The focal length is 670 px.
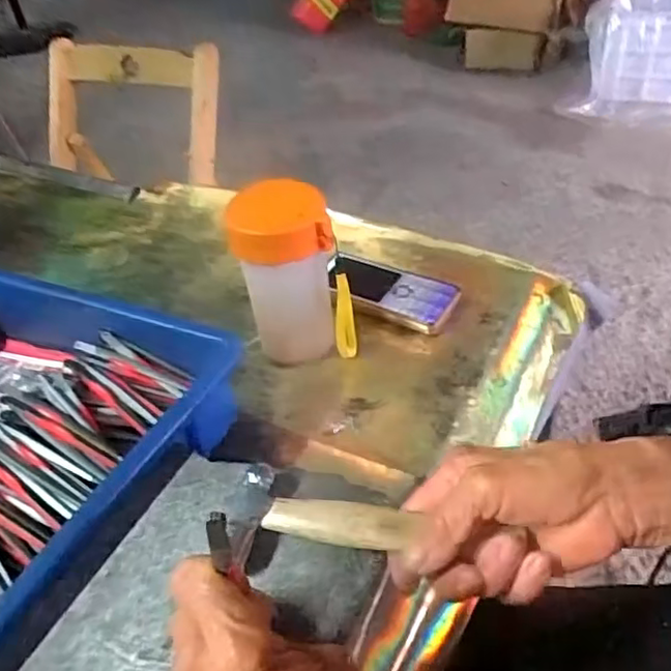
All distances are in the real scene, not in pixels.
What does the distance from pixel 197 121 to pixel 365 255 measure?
24.95 inches

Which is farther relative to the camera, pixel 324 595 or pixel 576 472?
pixel 324 595

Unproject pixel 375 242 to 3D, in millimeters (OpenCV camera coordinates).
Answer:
(38, -88, 640)

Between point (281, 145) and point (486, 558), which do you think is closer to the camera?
point (486, 558)

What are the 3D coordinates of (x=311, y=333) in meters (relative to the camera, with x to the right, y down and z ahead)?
(-0.019, -0.001, 0.529)

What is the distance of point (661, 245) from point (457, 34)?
1154 mm

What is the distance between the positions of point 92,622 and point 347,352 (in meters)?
0.27

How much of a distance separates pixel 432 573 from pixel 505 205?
58.43 inches

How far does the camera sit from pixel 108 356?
479mm

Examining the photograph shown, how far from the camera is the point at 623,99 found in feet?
6.46

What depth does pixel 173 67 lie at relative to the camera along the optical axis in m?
1.11

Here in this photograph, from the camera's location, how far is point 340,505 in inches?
13.65

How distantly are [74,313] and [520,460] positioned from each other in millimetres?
352

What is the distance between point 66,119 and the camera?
3.979ft

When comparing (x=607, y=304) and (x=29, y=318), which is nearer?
(x=29, y=318)

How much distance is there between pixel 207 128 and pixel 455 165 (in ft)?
2.82

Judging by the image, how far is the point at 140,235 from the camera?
68.6cm

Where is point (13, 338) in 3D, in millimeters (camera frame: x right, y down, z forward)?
(-269, 2, 562)

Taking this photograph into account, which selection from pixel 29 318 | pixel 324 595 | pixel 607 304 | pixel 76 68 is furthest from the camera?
pixel 76 68

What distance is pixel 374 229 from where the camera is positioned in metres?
0.64

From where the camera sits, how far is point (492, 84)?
233.2cm

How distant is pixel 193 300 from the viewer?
0.60 m

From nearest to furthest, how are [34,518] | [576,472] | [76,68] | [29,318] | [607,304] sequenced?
[576,472] → [34,518] → [29,318] → [607,304] → [76,68]
